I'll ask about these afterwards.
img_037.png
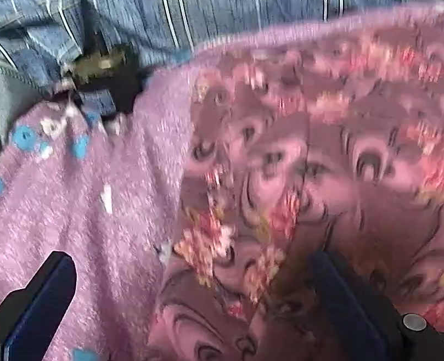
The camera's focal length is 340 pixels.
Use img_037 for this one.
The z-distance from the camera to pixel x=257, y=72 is 22.9cm.
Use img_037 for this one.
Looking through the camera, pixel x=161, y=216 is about 20.3cm away.
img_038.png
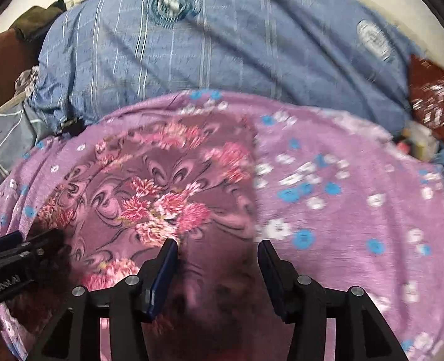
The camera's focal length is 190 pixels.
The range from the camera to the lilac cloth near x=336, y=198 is 18.9cm.
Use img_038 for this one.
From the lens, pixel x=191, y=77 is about 37.9cm away.
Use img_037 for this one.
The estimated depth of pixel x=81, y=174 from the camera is 23.6cm.
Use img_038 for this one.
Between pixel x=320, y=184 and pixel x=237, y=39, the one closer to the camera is pixel x=320, y=184.
